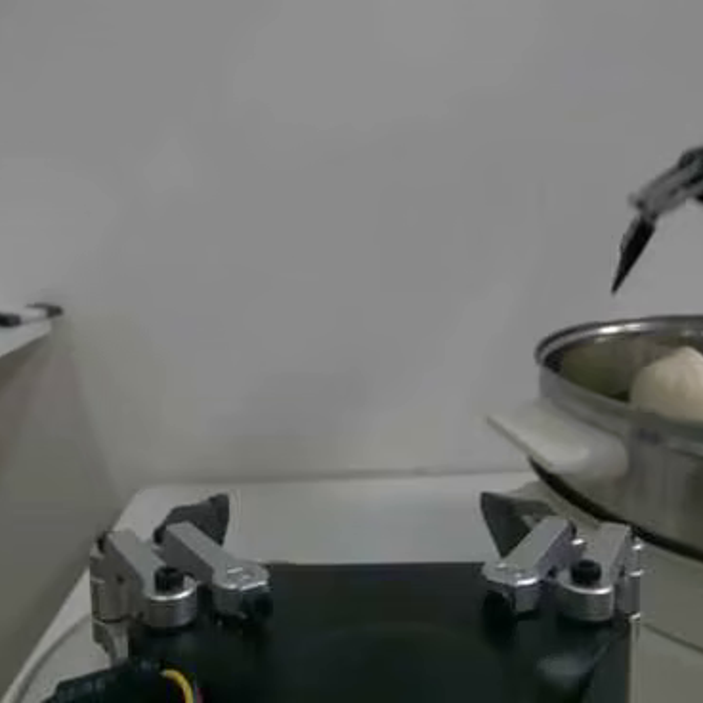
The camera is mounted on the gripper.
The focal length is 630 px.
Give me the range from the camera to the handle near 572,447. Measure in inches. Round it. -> 14
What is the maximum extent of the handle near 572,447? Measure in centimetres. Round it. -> 8
